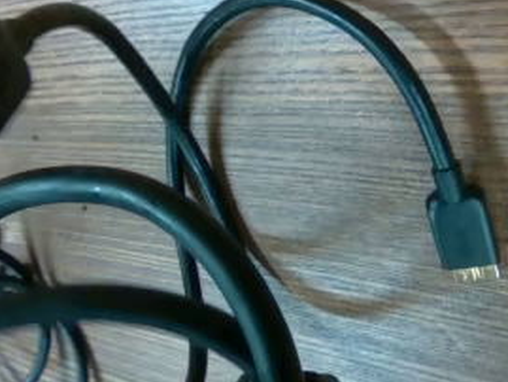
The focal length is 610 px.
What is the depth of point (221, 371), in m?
0.24
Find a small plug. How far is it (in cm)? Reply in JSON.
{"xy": [459, 216], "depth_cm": 15.7}
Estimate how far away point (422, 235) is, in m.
0.17
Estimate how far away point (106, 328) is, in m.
0.27
